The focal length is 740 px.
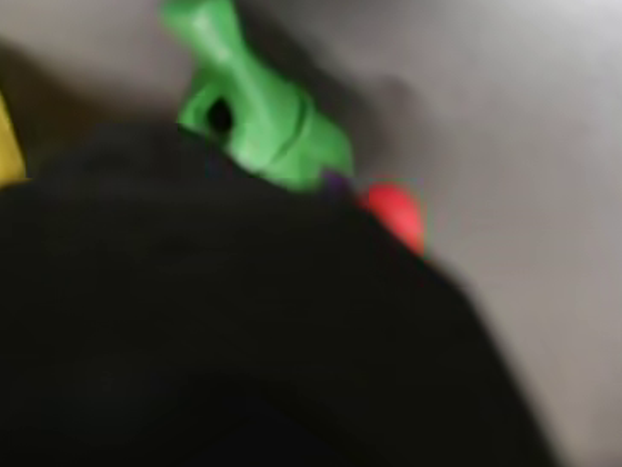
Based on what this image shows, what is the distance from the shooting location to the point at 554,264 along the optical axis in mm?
165

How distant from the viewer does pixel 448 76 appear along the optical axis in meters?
0.13

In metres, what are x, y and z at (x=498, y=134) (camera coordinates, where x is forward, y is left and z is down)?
(0.140, -0.037, -0.020)

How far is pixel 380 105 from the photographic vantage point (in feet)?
0.46

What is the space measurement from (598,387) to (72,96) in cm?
16.6

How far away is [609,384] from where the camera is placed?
0.659 ft

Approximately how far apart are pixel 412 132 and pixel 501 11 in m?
0.03

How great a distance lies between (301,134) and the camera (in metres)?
0.13

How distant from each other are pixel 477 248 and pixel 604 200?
33 millimetres

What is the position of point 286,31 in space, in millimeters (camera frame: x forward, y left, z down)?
(131, 4, -37)

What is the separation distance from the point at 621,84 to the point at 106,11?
0.10 metres

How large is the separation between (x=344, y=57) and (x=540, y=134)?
1.61 inches

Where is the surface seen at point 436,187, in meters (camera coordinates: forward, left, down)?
(0.155, -0.027, -0.010)

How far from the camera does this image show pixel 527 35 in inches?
4.75

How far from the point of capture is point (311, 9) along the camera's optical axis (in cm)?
12.7

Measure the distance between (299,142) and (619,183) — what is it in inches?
2.67

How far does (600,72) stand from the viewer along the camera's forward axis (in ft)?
0.40

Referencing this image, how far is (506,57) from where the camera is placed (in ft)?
0.41
